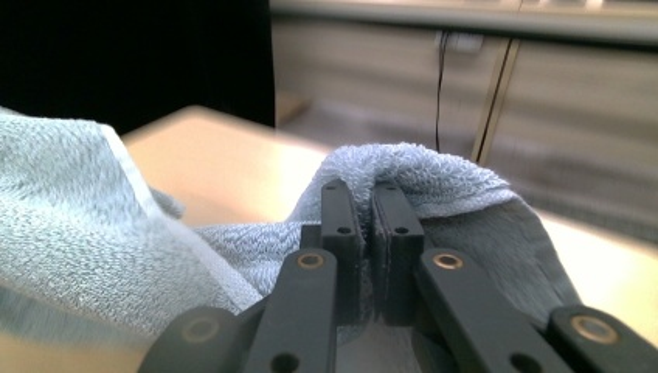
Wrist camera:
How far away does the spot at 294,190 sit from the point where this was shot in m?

approximately 0.5m

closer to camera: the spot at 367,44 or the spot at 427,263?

the spot at 427,263

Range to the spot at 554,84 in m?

approximately 1.2m

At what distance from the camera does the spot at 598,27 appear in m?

approximately 1.0m

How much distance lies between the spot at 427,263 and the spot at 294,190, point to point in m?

approximately 0.4m

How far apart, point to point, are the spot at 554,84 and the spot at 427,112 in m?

approximately 0.5m

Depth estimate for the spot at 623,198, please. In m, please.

approximately 1.4m

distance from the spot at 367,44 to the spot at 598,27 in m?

approximately 0.8m

